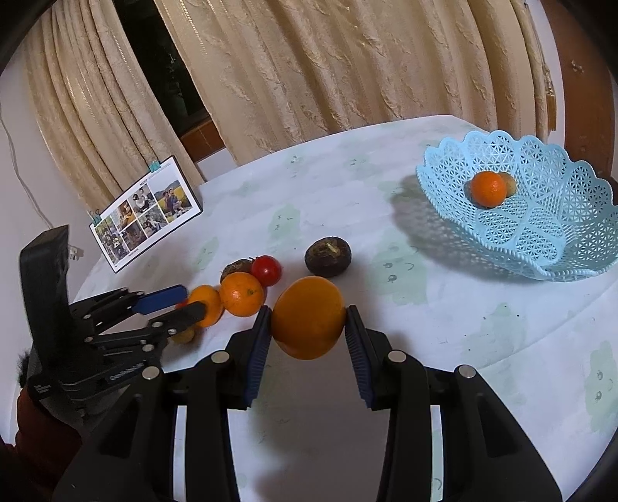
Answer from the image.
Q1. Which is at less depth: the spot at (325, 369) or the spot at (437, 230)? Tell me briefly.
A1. The spot at (325, 369), I think.

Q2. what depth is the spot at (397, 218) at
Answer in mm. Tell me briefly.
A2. Roughly 229 mm.

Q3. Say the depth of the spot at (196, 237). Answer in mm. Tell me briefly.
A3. Around 384 mm.

